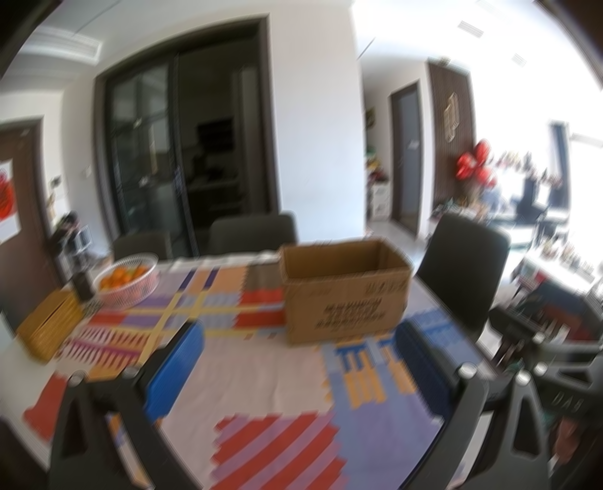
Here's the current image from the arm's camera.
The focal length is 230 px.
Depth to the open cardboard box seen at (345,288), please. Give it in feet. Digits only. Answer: 1.2
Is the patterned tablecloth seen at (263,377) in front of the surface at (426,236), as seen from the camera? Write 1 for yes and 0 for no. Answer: 1
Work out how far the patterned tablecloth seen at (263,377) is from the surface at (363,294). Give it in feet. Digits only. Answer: 0.7
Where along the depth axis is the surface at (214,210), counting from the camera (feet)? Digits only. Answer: 9.4
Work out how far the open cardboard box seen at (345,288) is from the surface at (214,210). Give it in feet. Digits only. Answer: 9.3
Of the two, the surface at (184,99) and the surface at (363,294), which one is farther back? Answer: surface at (184,99)
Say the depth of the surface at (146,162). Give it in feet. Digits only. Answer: 4.7
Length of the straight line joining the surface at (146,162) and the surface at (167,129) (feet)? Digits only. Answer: 1.0
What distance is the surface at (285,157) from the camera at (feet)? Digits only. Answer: 4.6
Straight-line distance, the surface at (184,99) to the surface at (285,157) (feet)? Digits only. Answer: 3.5
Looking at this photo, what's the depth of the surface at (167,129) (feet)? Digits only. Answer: 4.4
